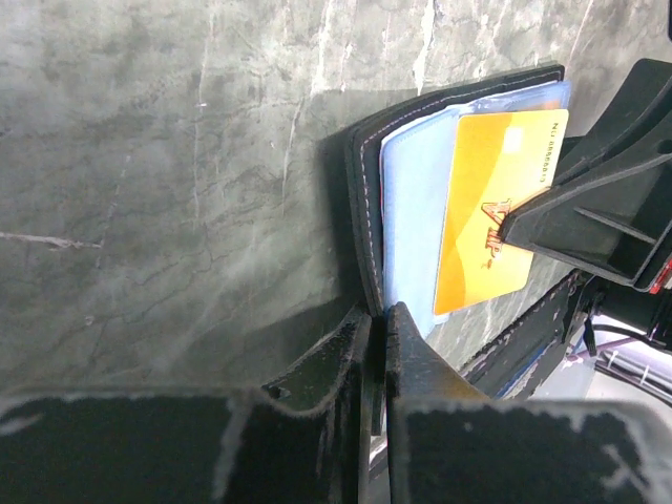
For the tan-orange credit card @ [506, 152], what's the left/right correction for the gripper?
Right: 4.5 cm.
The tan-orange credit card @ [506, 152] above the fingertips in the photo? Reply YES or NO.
YES.
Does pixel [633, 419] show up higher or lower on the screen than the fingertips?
Lower.
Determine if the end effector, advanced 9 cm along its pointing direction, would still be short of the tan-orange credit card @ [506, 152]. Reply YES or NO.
NO.
